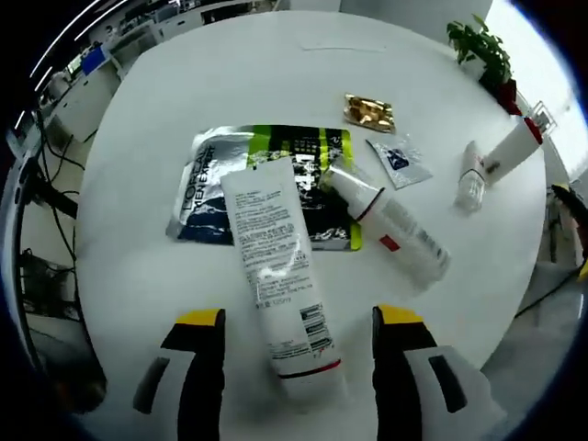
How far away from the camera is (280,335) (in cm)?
9.7

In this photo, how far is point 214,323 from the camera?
0.276 feet

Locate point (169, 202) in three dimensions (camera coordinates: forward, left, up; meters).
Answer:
(0.151, 0.119, 0.016)

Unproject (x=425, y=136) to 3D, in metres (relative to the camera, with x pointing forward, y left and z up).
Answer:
(0.195, -0.166, 0.109)

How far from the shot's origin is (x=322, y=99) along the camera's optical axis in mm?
202

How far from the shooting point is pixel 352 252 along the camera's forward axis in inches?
5.67

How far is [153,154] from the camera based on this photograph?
0.170m

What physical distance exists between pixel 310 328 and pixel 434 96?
414mm

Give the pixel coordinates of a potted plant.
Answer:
(482, 46)

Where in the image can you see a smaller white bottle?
(471,179)

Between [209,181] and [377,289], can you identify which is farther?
[209,181]

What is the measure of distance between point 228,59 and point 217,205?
30.4cm

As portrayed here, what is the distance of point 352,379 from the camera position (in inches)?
4.32

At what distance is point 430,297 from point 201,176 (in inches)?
9.09

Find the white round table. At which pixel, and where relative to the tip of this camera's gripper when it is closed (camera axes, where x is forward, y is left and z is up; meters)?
(164,276), offset (0.006, 0.108, 0.004)

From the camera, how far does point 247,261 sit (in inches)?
4.58

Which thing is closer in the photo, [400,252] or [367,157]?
[400,252]

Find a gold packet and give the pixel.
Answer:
(369, 113)

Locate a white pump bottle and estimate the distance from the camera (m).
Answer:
(390,220), 0.122 m

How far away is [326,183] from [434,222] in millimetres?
115

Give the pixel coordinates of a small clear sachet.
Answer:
[400, 161]

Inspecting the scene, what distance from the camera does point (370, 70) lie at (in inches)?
9.70

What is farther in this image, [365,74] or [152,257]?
[365,74]
